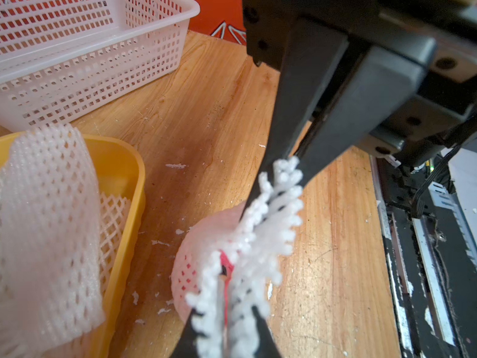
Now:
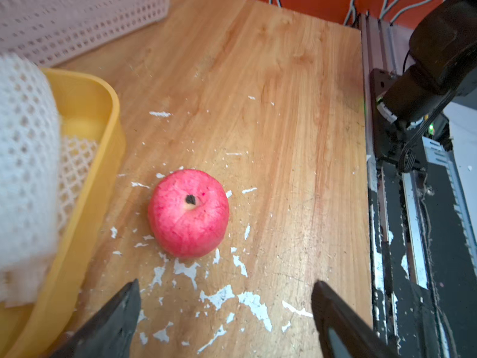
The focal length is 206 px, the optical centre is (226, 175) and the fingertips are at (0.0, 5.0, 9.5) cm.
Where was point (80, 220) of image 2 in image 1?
[115, 289]
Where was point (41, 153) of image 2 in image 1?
[85, 220]
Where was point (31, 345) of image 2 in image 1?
out of view
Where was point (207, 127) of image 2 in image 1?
[223, 178]
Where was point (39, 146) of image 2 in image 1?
[83, 213]
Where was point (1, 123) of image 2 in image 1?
[50, 191]
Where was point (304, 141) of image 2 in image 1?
[316, 189]
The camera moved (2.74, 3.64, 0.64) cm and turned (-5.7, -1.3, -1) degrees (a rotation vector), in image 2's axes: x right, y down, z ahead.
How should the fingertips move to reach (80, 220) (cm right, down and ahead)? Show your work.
In image 1: (115, 289)
Lens distortion: small
With the camera's turn undone = (115, 289) rotated by (5.7, 1.3, 1) degrees = (124, 261)
Shift in x = 124 - 80 = 44 px
Pixels from centre = 124 - 226 = -102 px
Depth = (focal length * move right - pixels from centre * move ahead) / shift = (206 * 2.74 - (-102) * 0.64) / 44 = (564.44 - (-65.28)) / 44 = 629.72 / 44 = 14.3 cm
Right of the camera = (x - centre x) * depth / focal length = (80 - 226) * 14.3 / 206 = -10.1 cm
Down from the camera = (y - centre y) * depth / focal length = (220 - 175) * 14.3 / 206 = 3.1 cm
From the fingertips = (right, down, depth) - fingertips = (-10.1, 3.1, 14.3) - (0.0, 5.0, 9.5) = (-10.1, -1.9, 4.8) cm
Is that point where the fingertips would close? no
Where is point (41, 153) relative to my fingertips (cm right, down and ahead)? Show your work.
In image 1: (85, 220)
Lens distortion: small, but non-square pixels can throw off triangulation
Estimated depth: about 13.5 cm
Right of the camera: about -12.2 cm
Down from the camera: about -1.3 cm
From the fingertips = (right, down, depth) - fingertips = (-12.2, -1.3, 13.5) - (0.0, 5.0, 9.5) = (-12.2, -6.3, 4.0) cm
Is that point where the fingertips would close? no
